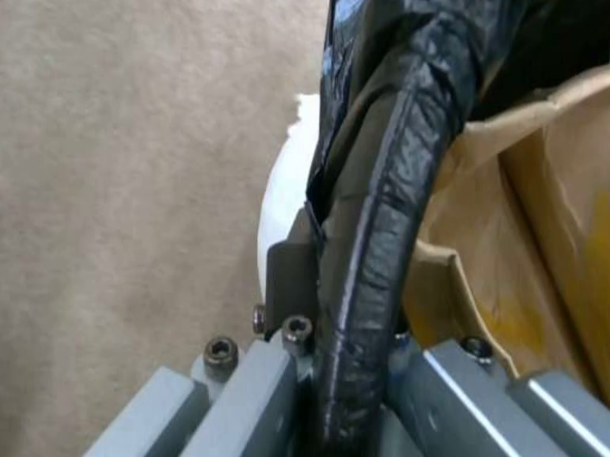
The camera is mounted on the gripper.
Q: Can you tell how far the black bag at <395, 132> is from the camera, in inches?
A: approx. 3 in
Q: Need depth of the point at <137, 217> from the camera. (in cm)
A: approx. 41 cm
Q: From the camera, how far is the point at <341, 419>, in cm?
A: approx. 7 cm
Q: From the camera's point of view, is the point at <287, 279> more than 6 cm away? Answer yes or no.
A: yes
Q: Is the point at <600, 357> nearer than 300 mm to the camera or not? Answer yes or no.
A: yes
